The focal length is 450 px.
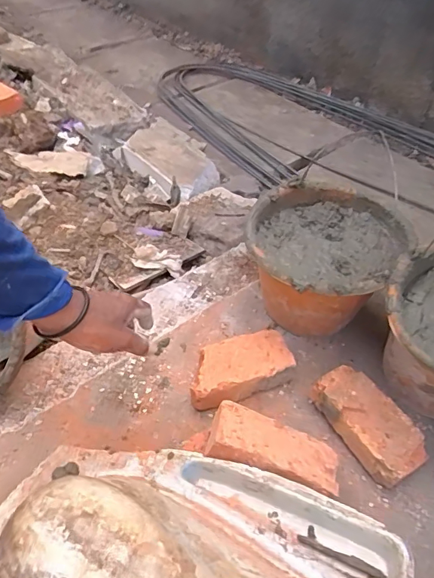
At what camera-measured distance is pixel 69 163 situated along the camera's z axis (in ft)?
3.66

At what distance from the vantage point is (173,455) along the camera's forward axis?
0.51 metres

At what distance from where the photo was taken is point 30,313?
1.353 ft

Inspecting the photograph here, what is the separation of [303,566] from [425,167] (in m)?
1.45

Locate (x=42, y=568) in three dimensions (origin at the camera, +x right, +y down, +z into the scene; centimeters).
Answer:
(-9.1, 14.5, 23.3)

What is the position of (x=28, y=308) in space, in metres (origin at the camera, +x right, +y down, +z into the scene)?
(-0.170, 0.018, 0.404)

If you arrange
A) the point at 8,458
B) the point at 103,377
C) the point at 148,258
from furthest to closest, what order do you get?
the point at 148,258 > the point at 103,377 > the point at 8,458

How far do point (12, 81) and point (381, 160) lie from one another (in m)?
1.27

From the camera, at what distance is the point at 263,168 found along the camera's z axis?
141.5 centimetres

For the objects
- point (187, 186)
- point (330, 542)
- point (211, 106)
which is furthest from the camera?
point (211, 106)

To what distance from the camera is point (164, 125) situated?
1.40 m

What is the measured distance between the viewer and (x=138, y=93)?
1.83 m

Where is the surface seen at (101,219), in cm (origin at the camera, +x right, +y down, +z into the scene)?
(-25.9, -15.6, 100.2)

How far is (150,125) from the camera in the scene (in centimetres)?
140.0

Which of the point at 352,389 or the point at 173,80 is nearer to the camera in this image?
the point at 352,389

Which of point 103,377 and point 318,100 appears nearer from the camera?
point 103,377

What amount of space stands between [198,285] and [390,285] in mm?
362

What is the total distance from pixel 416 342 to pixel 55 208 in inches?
31.31

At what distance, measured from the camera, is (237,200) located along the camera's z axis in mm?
1094

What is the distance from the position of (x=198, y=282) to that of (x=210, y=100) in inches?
46.63

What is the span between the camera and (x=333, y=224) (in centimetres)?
71.9

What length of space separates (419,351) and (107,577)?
436 millimetres

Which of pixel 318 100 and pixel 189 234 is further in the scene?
pixel 318 100
